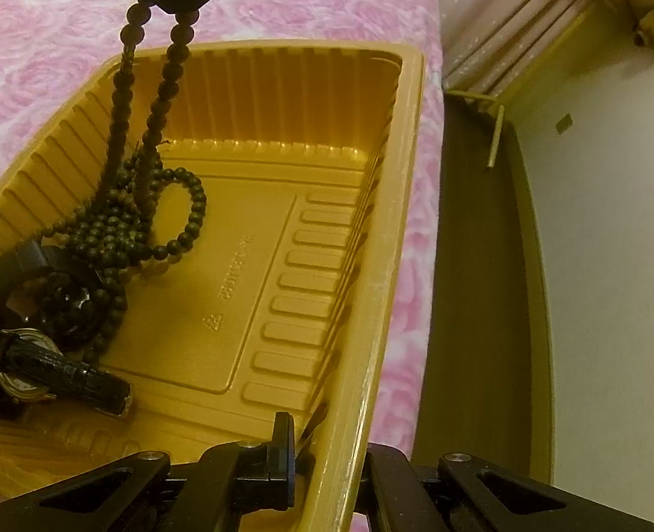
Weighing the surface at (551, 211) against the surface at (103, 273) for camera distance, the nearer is the surface at (103, 273).
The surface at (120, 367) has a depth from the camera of 18.6 centimetres.
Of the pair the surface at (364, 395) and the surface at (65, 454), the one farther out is the surface at (65, 454).
